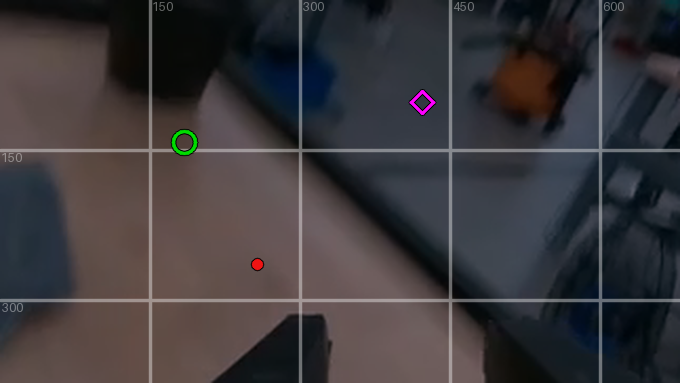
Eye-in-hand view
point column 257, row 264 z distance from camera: 42 centimeters.
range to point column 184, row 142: 52 centimeters.
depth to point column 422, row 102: 364 centimeters.
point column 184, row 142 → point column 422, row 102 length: 320 centimeters.
